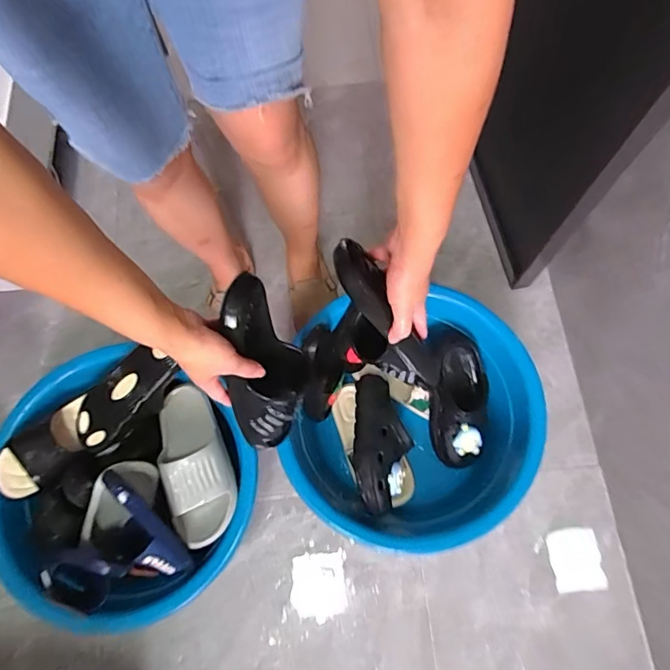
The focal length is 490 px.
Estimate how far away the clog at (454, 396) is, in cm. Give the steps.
Endpoints: (459, 330), (458, 468)
True span ≈ 25.5 cm
Span in pixels = √((459 - 458)² + (468 - 330)²) = 138 px
Depth = focal length · true span / span in pixels = 490 · 25.5 / 138 = 90.5 cm
